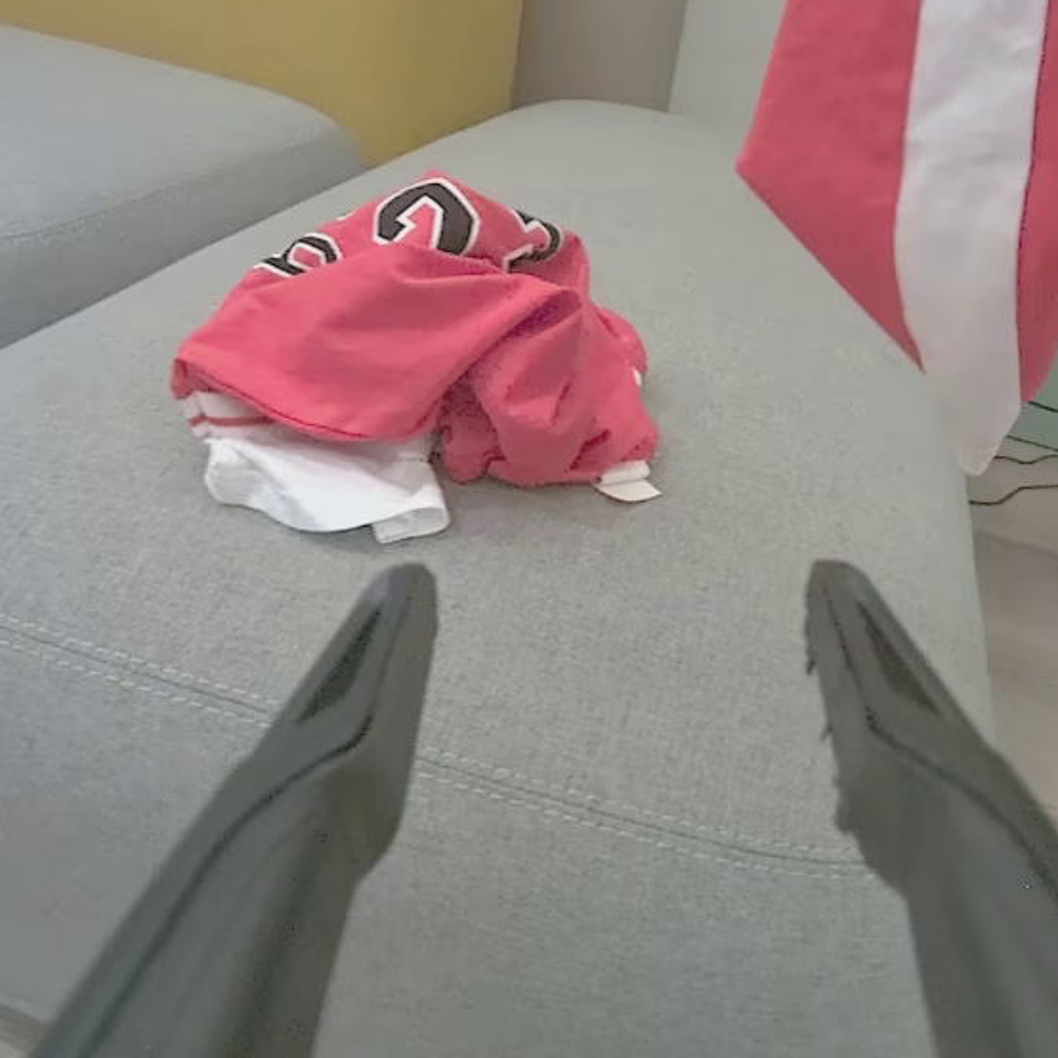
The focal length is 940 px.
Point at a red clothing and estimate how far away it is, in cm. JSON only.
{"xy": [417, 323], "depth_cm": 36.5}
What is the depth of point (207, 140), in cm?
83.9
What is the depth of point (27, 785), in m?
0.351
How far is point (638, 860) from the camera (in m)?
0.326
